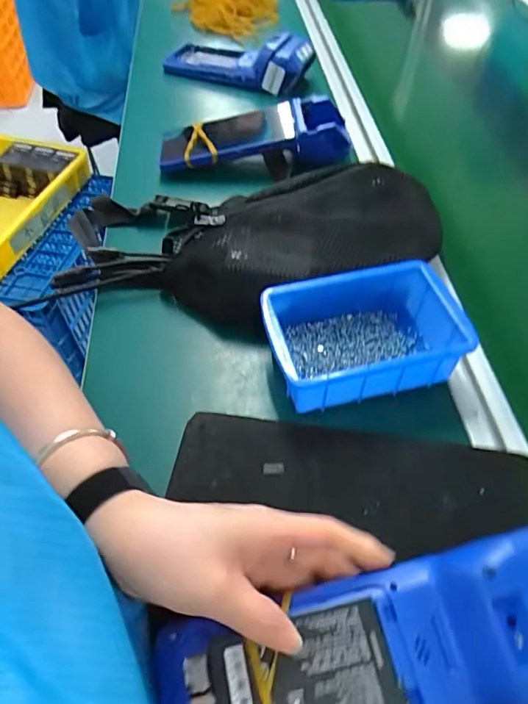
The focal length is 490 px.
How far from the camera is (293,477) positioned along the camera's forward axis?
0.343 m

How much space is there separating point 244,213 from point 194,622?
327 mm

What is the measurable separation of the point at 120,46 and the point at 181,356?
2.869 feet

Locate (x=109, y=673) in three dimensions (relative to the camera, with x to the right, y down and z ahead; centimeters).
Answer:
(-6.6, 13.8, 21.0)

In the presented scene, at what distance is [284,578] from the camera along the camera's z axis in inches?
11.11

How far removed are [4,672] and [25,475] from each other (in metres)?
0.075

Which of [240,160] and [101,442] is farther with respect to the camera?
[240,160]

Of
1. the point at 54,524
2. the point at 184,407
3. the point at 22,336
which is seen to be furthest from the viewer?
the point at 184,407

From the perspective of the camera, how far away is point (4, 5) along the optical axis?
1.633 metres

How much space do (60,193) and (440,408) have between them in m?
0.947

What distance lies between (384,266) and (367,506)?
196mm

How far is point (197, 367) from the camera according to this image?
0.414 m

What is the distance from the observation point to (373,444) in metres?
0.357

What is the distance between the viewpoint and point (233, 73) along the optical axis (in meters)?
0.693

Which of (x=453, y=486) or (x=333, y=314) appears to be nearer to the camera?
(x=453, y=486)

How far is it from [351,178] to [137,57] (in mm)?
753

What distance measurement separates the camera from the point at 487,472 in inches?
13.48

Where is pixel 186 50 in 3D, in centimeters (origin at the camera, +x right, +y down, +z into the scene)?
(-11.5, -44.8, 72.8)

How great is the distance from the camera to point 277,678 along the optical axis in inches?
9.76

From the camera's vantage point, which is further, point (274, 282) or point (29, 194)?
point (29, 194)

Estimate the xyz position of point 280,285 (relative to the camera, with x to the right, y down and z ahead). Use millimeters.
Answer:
(13, -53, 394)

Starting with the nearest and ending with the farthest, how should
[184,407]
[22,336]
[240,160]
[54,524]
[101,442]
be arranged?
[54,524], [101,442], [22,336], [184,407], [240,160]

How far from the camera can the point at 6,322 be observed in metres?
0.336
